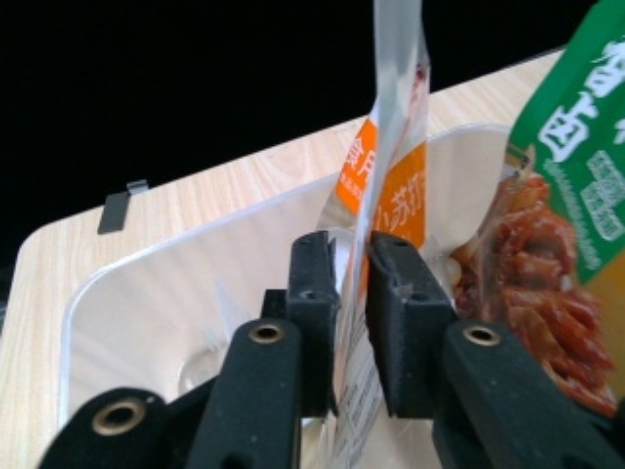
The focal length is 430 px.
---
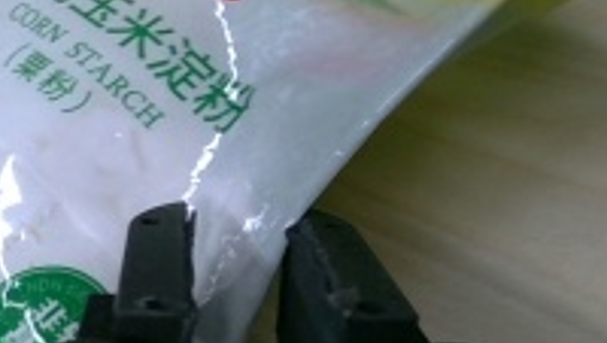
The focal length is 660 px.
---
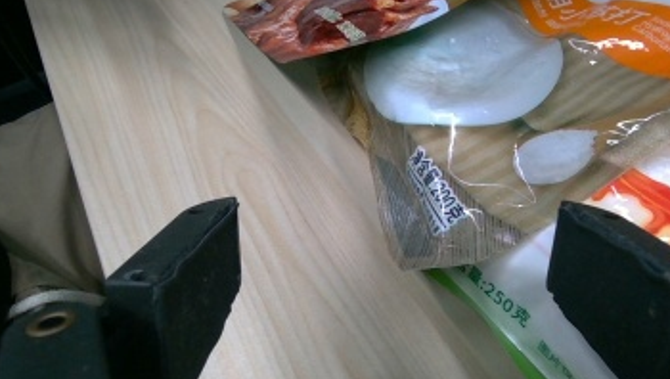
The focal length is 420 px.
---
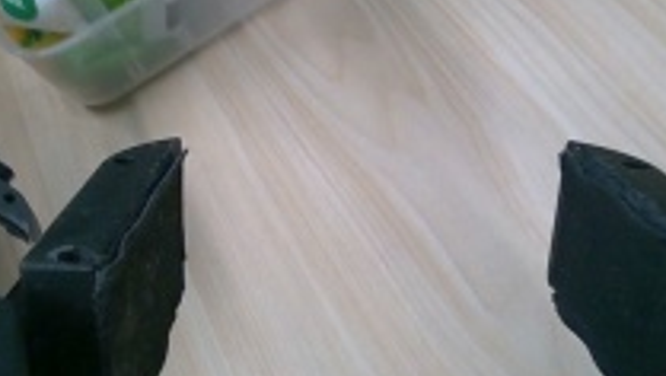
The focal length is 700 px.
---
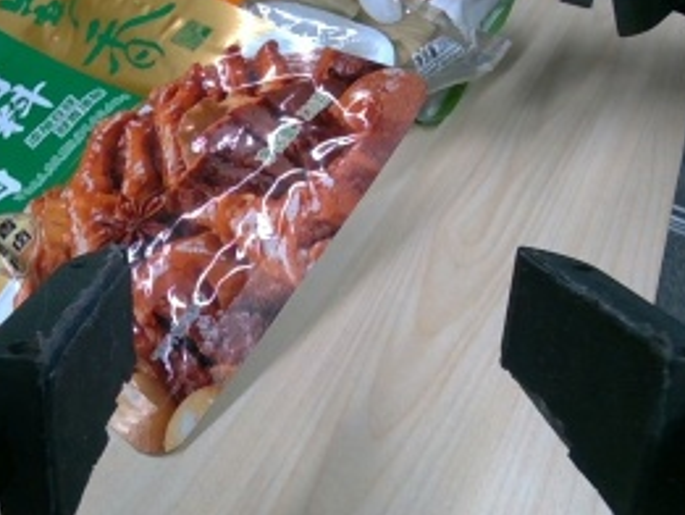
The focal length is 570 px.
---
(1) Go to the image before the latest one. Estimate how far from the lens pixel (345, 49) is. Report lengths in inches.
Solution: about 11.5 inches
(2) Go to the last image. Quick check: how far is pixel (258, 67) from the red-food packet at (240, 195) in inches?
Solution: about 2.5 inches
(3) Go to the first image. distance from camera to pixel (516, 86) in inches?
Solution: about 14.8 inches
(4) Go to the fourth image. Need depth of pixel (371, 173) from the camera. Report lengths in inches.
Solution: about 10.3 inches
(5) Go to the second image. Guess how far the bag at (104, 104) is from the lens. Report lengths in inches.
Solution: about 4.3 inches
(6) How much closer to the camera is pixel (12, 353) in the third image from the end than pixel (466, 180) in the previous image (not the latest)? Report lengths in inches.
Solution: 7.8 inches
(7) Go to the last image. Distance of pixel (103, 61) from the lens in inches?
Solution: about 9.2 inches
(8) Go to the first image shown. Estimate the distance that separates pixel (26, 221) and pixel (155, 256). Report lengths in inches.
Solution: about 35.6 inches
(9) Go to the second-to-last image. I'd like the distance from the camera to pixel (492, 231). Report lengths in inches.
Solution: about 9.5 inches
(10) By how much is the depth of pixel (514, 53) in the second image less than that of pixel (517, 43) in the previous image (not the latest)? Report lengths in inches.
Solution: 4.5 inches
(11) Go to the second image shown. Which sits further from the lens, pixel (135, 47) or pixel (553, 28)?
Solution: pixel (553, 28)
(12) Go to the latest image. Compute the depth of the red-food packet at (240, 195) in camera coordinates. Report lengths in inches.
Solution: about 7.7 inches
